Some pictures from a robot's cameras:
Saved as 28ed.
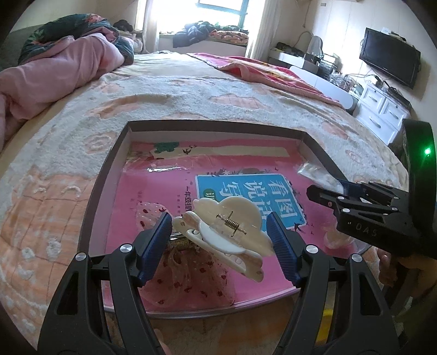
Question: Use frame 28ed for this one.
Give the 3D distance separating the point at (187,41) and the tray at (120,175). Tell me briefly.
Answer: It's about 102.7 inches.

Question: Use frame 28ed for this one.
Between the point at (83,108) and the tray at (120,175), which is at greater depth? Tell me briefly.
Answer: My answer is the point at (83,108).

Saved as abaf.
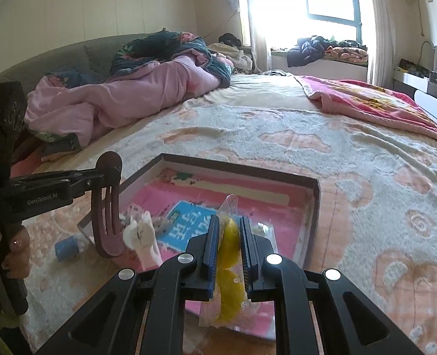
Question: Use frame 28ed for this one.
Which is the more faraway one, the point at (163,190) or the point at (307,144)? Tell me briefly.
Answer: It's the point at (307,144).

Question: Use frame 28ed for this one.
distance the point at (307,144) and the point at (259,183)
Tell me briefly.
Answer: It's about 5.6 inches.

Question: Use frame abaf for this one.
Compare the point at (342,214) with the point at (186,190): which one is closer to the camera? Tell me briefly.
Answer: The point at (342,214), I think.

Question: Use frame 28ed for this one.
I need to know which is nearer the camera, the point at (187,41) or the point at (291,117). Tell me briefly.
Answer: It looks like the point at (291,117) is nearer.

